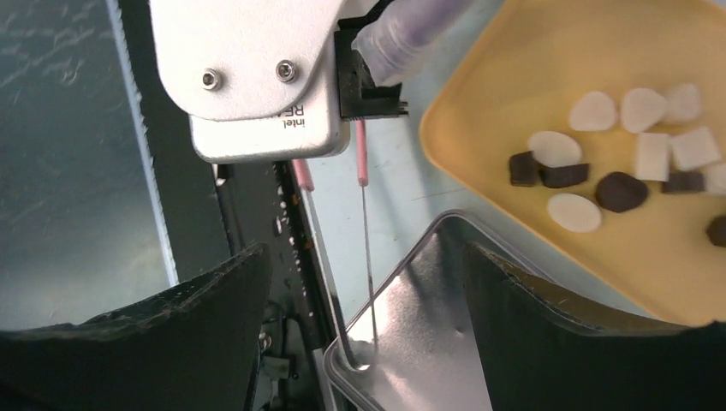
With respect to the fingers, the chocolate at column 621, row 192 is located on the right.
Relative to the jaws, the side-to-side position of the yellow tray at column 561, row 49 is 6.4 in to the right.
The distance from the camera to the yellow tray at column 561, row 49 is 11.9 in.
